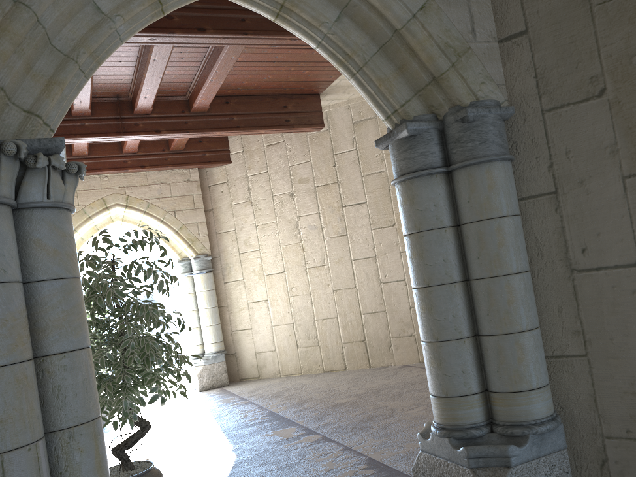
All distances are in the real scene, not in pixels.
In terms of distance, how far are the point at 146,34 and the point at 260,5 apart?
1.85 m

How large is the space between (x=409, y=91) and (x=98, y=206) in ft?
18.9

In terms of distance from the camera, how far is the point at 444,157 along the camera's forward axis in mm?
2445

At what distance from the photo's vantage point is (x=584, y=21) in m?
2.32

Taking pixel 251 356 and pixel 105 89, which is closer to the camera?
pixel 105 89

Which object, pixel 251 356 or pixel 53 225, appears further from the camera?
pixel 251 356

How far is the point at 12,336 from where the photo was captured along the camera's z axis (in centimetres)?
163

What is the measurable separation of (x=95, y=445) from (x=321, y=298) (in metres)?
5.61

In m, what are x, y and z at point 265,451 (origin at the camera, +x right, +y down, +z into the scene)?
(-0.38, 1.55, 4.13)

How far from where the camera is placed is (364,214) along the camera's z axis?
7.19m

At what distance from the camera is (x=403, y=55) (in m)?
2.37

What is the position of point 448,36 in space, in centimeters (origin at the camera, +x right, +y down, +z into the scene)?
(53, -81, 237)

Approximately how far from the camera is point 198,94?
5.80 m

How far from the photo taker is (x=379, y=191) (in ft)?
23.4

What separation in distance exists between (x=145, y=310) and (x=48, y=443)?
4.16 feet

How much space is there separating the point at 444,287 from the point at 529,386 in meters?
0.51

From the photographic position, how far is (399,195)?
250cm

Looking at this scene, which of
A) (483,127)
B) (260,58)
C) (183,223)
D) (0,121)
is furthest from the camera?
(183,223)

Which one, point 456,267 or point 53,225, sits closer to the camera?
point 53,225

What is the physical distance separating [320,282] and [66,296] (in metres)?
5.63

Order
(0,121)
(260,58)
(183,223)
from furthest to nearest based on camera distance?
(183,223) → (260,58) → (0,121)

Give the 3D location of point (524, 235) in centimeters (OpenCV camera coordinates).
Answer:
(85, -1, 239)

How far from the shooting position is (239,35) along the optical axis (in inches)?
162
